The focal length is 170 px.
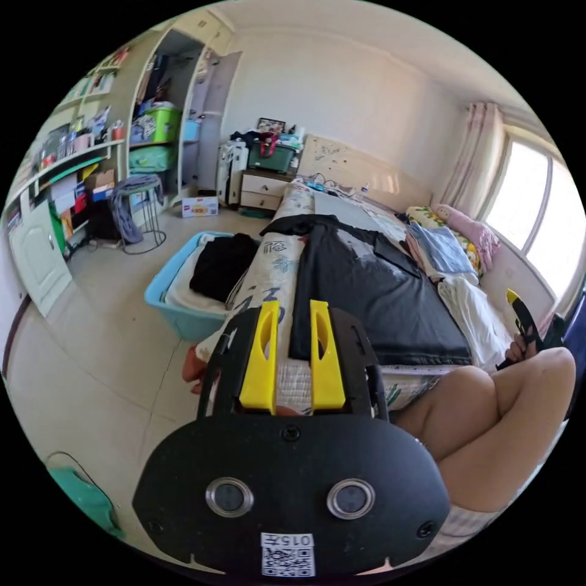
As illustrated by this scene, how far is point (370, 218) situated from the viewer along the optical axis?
1234 millimetres

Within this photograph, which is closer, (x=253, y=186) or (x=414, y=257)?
(x=414, y=257)

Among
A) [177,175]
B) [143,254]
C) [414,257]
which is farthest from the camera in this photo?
[177,175]

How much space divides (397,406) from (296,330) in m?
0.398

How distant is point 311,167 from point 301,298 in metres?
2.442

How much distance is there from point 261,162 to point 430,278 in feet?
7.192

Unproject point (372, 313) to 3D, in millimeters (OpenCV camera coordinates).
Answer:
(172, 35, 356)

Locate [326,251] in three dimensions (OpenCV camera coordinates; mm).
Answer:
(98, -144, 514)

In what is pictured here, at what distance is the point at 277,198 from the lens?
1.824 metres

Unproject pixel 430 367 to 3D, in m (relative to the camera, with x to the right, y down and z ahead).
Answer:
(0.342, 0.177, 0.330)

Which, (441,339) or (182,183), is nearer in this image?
(441,339)

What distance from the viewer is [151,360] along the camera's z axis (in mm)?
613

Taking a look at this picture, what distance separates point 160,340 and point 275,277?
76.2 cm

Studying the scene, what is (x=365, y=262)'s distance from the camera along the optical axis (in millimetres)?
537

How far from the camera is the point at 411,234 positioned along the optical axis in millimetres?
872

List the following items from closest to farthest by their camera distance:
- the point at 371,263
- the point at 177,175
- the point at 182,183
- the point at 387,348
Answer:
the point at 387,348
the point at 371,263
the point at 177,175
the point at 182,183

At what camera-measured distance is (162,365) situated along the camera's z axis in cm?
62.0

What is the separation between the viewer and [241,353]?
7.9 cm

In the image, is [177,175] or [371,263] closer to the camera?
[371,263]

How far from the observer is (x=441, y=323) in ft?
1.367

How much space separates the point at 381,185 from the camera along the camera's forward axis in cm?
207.7

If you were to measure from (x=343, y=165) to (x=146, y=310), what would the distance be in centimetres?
275.3

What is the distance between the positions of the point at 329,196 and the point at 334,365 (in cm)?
181.5
